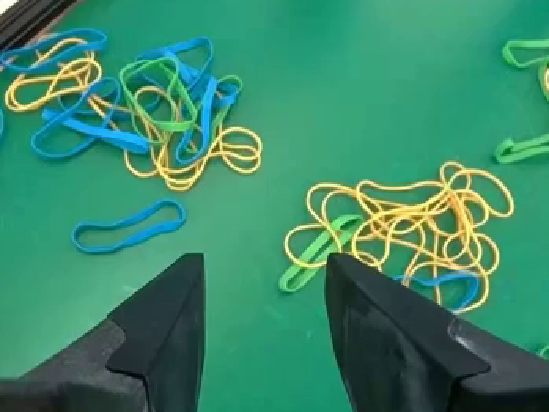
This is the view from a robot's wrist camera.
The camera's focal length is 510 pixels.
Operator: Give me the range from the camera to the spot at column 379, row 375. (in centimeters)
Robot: 8.2 cm
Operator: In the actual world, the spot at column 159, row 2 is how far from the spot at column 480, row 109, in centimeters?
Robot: 28.7 cm
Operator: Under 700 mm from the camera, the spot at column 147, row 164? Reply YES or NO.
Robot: YES
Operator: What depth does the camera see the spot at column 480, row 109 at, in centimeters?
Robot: 44.9 cm
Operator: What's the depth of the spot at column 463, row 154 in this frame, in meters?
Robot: 0.427 m
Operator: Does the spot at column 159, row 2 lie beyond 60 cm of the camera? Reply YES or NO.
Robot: NO
